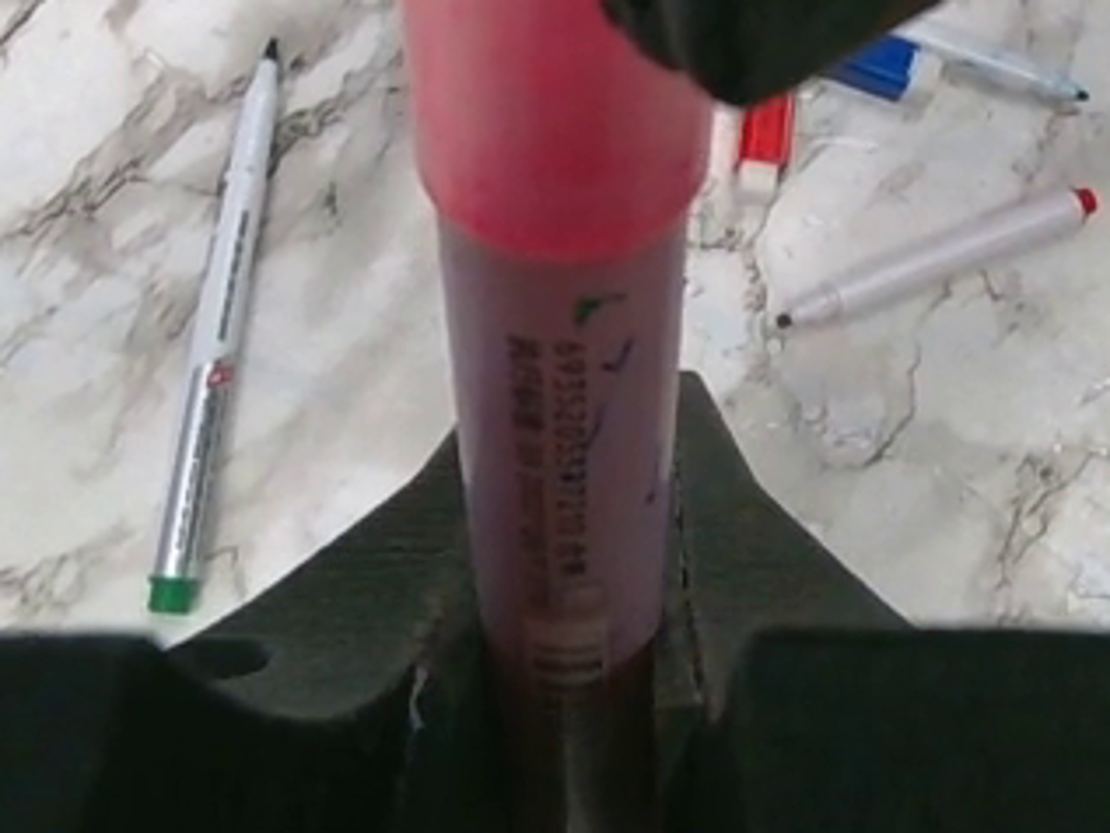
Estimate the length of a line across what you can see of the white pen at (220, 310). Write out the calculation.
True size ≈ 13.3 cm
Edges: (168, 614), (267, 45)
Size in pixels = √((267 − 168)² + (614 − 45)²) = 578 px
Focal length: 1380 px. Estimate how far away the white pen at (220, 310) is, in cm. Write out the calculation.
Distance = focal length × true size ÷ size in pixels = 1380 × 13.3 ÷ 578 = 31.8 cm
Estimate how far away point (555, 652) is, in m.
0.09
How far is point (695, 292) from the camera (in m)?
0.33
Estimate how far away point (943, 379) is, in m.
0.33
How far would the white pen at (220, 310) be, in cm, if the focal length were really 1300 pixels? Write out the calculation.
Distance = focal length × true size ÷ size in pixels = 1300 × 13.3 ÷ 578 = 29.9 cm
